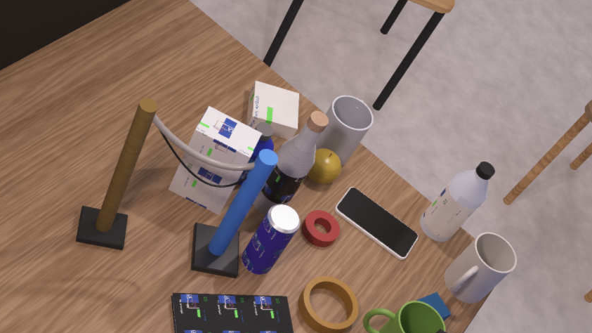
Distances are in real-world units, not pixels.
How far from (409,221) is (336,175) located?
6.65 inches

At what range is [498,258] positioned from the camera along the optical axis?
154.6 centimetres

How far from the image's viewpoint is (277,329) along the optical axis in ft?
4.464

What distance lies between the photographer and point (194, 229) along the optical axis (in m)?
1.415

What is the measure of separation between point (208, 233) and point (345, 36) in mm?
1670

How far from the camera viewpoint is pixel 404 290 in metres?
1.514

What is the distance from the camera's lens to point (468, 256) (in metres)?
1.503

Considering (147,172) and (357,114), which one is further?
(357,114)

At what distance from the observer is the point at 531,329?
8.133ft

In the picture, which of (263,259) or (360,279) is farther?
(360,279)

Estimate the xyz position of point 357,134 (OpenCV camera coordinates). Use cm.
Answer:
(10.9, -5.7, 156.3)

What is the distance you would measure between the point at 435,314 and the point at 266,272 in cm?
27.6

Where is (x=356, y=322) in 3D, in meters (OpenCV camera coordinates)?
(0.099, 0.255, 1.437)

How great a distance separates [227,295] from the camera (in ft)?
4.476

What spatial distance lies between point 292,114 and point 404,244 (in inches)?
12.36

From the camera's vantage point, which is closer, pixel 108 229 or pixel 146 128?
pixel 146 128

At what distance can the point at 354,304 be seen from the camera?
56.17 inches
